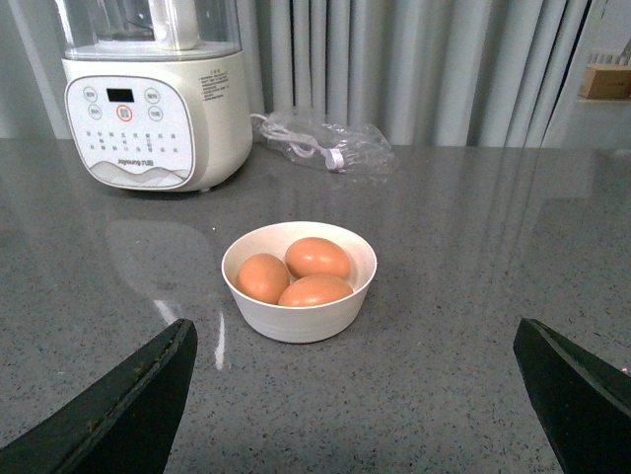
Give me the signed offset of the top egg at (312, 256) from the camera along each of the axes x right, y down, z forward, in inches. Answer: (-0.1, 0.5, 12.7)
